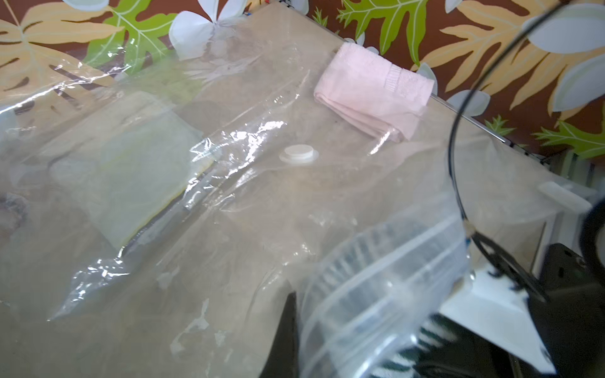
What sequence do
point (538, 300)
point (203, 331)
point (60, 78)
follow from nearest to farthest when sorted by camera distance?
point (538, 300) → point (203, 331) → point (60, 78)

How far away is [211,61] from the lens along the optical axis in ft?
1.445

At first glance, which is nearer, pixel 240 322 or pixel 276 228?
pixel 240 322

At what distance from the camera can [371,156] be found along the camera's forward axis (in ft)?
1.218

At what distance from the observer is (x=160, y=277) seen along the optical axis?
27.1cm

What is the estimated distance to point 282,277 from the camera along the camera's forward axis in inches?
11.11

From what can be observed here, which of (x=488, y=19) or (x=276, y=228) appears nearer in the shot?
(x=276, y=228)

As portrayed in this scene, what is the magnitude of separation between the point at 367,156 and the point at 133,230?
361 millimetres

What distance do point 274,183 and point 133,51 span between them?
382mm

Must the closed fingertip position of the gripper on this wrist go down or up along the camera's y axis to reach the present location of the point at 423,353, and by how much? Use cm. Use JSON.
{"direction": "down", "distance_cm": 8.7}

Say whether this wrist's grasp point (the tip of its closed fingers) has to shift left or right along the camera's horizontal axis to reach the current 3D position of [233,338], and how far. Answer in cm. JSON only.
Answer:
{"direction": "left", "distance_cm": 8.0}

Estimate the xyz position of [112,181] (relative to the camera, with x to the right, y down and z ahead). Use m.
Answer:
(-0.258, -0.005, 0.290)

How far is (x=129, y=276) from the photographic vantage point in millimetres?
269

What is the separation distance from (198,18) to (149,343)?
0.569m

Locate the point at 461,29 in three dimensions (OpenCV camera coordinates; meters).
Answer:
(0.308, -0.280, 0.404)

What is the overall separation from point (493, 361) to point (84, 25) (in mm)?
625

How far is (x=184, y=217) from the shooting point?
0.998 feet

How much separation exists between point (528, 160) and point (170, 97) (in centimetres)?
67.6

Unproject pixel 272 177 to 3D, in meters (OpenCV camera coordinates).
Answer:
(-0.046, -0.012, 0.341)

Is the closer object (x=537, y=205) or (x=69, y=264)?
(x=69, y=264)

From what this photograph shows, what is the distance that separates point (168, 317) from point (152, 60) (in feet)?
1.531

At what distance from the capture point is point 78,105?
372 mm

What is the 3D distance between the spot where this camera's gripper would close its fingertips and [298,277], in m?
0.199

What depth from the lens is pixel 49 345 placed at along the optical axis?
0.236 meters

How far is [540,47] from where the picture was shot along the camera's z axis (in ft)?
1.148

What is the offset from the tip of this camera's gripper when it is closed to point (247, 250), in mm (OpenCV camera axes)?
(-74, 33, 197)

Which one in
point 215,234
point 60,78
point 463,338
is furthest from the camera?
point 60,78
